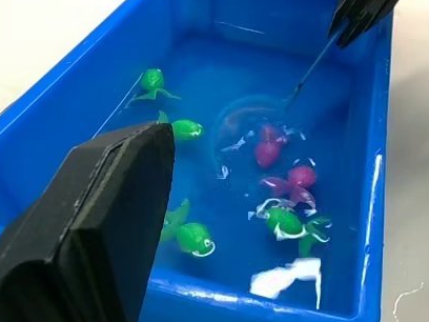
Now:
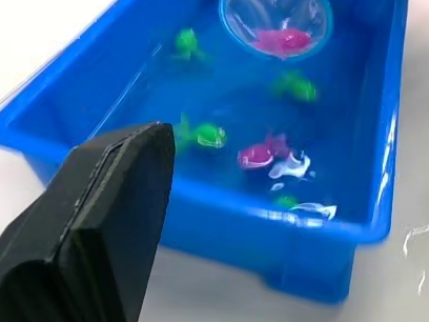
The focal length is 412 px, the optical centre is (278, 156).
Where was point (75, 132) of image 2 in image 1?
[27, 194]
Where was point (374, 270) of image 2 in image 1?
out of view
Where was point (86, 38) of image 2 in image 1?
[41, 91]
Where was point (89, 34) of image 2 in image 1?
[45, 86]
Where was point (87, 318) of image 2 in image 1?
on the gripper
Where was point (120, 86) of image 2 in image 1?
[82, 139]
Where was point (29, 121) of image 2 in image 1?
out of view
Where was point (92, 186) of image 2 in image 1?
on the gripper
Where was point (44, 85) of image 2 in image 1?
out of view
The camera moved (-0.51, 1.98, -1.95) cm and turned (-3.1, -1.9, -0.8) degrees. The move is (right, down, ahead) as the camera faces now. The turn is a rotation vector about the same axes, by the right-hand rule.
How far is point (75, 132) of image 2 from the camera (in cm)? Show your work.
Match in image 1: (27, 194)
Lens distortion: small
Corrected for the turn = (27, 194) rotated by (3.1, 1.9, 0.8) degrees = (46, 168)
Shift in y = 168 - 132 = 36 px
Pixels from centre = 168 - 156 = 12 px
Depth = (focal length * move down - pixels from centre * move ahead) / shift = (412 * 1.98 - 12 * (-1.95)) / 36 = (815.76 - (-23.4)) / 36 = 839.16 / 36 = 23.3 cm
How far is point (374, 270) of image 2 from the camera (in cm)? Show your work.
Match in image 1: out of view, so can't triangulate
Depth by eye ≈ 22.1 cm
